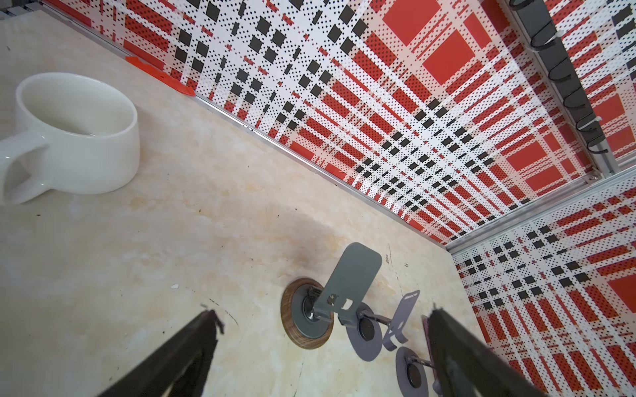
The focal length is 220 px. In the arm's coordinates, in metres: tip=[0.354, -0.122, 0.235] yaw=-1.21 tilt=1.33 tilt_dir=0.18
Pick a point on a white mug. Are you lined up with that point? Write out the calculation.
White mug: pixel (74, 144)
Where the gripper would land if it went straight down: (186, 390)
Offset right in the picture: about -0.175 m
Offset up in the picture: about 0.142 m
Picture right, in the arm's axes = (cos(yaw), sin(yaw)) = (cos(-1.21), sin(-1.21)) = (0.353, -0.936)
Picture up, in the arm's axes = (-sin(yaw), cos(yaw)) = (0.936, 0.353)
Move = offset right * picture right + offset up * picture up = -0.175 * (0.353, -0.936) + 0.142 * (0.936, 0.353) = (0.071, 0.214) m
New position = tip + move = (0.354, -0.122) + (0.071, 0.214) = (0.425, 0.092) m
Distance to move = sqrt(0.071^2 + 0.214^2) = 0.225 m
Lined up (within 0.02 m)? 0.225 >= 0.02, so no
